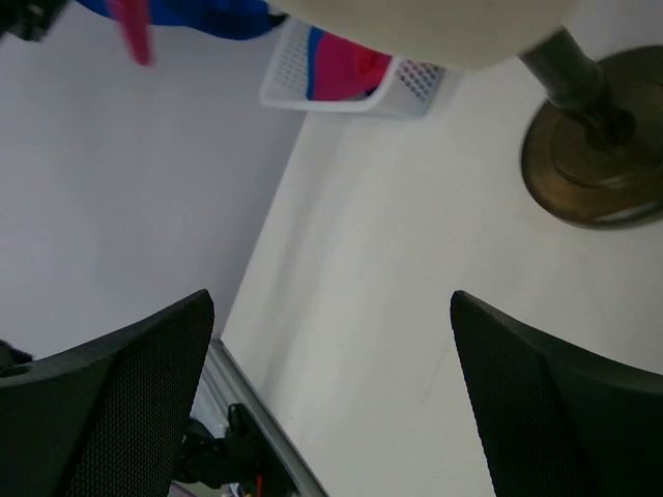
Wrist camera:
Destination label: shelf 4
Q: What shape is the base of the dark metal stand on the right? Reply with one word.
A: Round
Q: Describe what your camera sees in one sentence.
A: Two dark gripper fingers reach over a plain white surface, with a white basket holding pink and blue fabric at the far end and the round dark base of a lamp-like stand on the right.
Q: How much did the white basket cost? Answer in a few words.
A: Can't tell from the photo.
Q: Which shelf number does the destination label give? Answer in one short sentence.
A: The label gives shelf 4.
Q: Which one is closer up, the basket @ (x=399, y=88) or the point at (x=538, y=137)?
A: The point at (x=538, y=137)
